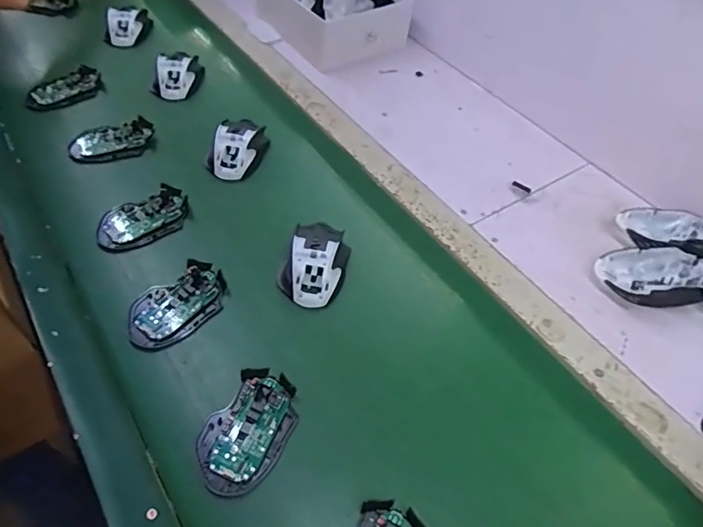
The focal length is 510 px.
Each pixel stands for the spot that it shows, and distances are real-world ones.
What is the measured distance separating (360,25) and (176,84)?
0.321 meters

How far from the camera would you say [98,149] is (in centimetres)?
69.7

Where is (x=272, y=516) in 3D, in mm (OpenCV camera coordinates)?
(-76, 241, 476)

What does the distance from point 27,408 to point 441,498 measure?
0.546 m

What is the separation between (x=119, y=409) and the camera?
1.553 feet

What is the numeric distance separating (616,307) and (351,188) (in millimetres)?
354

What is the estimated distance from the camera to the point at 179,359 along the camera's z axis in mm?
507

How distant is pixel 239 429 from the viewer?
0.461 metres

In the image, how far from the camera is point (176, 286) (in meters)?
0.549

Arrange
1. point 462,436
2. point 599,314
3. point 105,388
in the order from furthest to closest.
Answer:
point 599,314
point 462,436
point 105,388

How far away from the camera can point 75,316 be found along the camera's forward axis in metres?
0.520

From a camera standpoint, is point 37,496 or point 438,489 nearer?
point 438,489

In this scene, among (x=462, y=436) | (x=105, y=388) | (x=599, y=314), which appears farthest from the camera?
(x=599, y=314)

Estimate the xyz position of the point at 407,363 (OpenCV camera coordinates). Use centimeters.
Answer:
(5.9, 10.5, 54.0)

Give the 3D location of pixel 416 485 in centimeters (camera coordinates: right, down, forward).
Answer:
(6.6, 22.6, 52.1)

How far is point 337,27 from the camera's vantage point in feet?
2.685

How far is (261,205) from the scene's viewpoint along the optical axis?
0.656 meters

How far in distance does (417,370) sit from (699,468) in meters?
0.271

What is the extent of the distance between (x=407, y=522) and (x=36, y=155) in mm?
669

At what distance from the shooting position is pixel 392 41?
0.907 metres

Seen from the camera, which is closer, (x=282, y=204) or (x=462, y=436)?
(x=462, y=436)

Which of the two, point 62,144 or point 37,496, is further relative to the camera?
point 37,496

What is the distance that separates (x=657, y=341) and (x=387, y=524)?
37.4 cm
